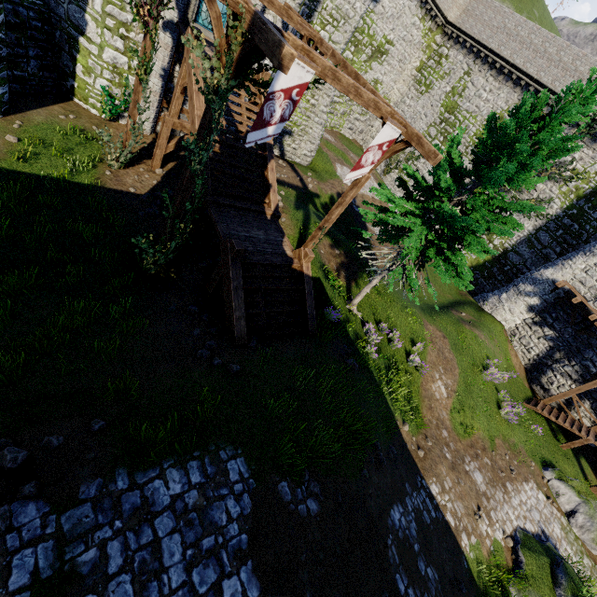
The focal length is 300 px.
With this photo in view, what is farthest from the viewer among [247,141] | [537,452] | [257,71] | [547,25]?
[547,25]

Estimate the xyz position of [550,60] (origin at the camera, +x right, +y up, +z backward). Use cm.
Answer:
(1969, 1860, -2330)

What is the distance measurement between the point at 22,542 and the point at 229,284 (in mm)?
6454

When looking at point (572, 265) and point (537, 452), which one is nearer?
point (537, 452)

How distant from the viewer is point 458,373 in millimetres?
16234

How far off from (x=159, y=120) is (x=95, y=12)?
415 cm

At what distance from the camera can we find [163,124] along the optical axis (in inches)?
487

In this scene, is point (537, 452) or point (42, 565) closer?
point (42, 565)

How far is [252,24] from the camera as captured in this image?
5.31 metres

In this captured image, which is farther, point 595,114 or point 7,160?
point 595,114

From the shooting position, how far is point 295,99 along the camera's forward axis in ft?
22.3

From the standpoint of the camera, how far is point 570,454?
61.4 feet

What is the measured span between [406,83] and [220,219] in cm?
3358

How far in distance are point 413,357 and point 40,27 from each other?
68.8 feet

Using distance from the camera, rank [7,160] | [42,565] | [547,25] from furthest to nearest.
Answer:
[547,25], [7,160], [42,565]

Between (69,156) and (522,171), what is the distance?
15822 millimetres

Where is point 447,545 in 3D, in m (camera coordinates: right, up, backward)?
(4.69, -7.78, -9.41)

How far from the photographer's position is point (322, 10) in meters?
17.2

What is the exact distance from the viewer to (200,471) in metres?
5.04

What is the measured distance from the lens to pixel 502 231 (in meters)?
9.77

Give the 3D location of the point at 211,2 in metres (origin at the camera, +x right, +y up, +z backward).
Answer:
(-1.52, 5.17, -5.21)

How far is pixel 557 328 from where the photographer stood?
71.4 feet

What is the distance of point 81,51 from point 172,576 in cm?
1798
